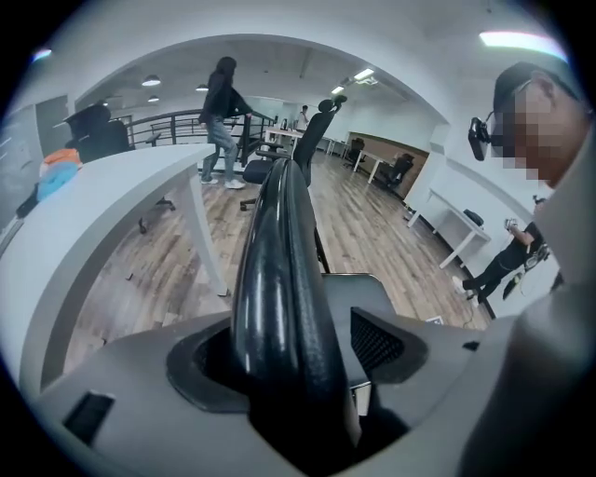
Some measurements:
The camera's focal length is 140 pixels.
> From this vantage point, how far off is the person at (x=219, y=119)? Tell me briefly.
1.15 metres or so.
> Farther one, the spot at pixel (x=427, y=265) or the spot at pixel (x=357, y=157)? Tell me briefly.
the spot at pixel (x=357, y=157)
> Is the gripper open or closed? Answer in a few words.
Can't tell for sure.
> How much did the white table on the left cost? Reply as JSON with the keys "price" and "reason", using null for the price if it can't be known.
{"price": null, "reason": "The photo doesn't show what the table cost."}
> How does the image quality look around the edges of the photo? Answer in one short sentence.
The fisheye lens bends the scene and leaves the corners dark.
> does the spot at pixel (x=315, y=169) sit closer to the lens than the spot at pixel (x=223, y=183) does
Nope
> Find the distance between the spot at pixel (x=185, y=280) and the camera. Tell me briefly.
Somewhere near 0.75 metres.
